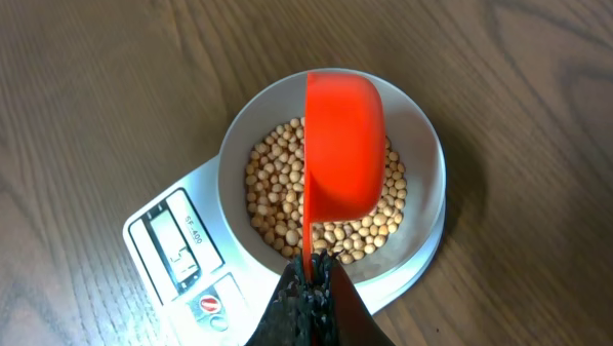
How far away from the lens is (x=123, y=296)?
0.254 metres

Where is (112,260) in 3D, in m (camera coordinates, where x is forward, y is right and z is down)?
(0.262, -0.154, 0.069)

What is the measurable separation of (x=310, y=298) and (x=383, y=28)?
0.272 metres

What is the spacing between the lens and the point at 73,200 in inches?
11.00

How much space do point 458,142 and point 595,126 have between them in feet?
0.329

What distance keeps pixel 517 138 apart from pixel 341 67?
0.149 metres

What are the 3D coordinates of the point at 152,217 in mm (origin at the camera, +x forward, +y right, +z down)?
(248, -116, 33)

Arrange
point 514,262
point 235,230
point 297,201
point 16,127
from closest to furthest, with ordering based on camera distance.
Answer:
1. point 235,230
2. point 297,201
3. point 514,262
4. point 16,127

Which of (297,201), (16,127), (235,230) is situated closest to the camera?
(235,230)

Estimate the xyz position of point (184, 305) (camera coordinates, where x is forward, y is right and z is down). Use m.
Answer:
(0.230, -0.085, 0.092)

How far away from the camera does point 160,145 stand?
28.4 cm

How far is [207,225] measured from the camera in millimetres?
238

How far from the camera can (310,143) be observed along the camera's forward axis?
0.379 ft

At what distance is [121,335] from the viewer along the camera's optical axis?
24.6cm

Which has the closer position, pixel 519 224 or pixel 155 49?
pixel 519 224

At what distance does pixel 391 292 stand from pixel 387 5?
243 millimetres

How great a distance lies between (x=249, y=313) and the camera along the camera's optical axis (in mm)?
220

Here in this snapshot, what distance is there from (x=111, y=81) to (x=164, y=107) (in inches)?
2.53

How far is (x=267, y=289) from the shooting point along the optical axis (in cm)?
22.1

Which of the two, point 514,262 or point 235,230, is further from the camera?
point 514,262

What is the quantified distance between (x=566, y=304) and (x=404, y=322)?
0.350ft

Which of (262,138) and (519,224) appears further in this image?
(519,224)

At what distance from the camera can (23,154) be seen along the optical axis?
0.975 ft
